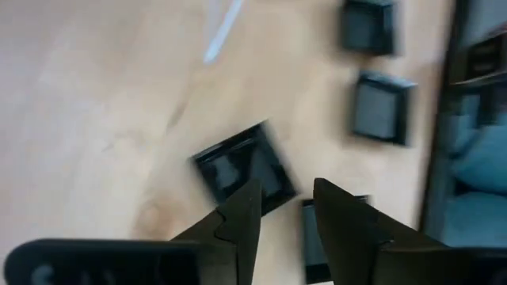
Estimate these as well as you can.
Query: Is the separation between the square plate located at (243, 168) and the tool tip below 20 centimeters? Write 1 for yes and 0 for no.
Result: 1
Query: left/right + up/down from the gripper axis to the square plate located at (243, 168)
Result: 2.0 centimeters to the left / 2.9 centimeters down
